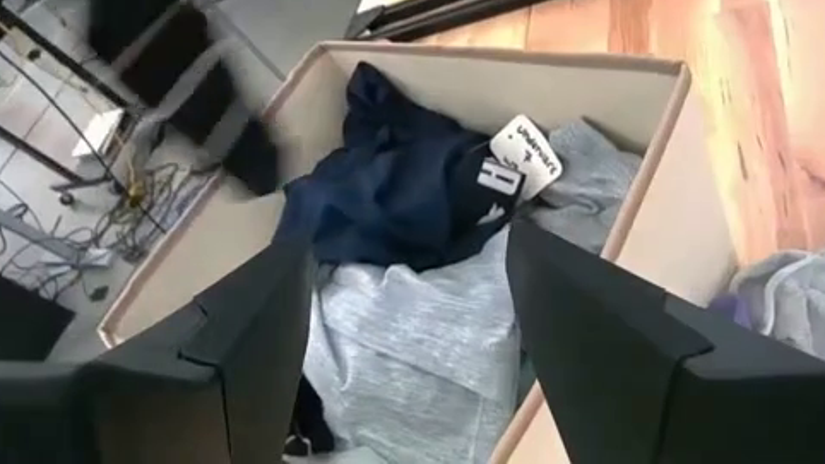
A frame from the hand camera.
<question>For the white tag at pixel [516, 165], what's the left/right correction for the gripper in m? Format: JSON Positive means right.</question>
<answer>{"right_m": 0.089}</answer>
<question>fingertips to the white tag at pixel [516, 165], forward component along the gripper's pointing direction only in m? Format: JSON</question>
<answer>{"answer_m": 0.245}</answer>
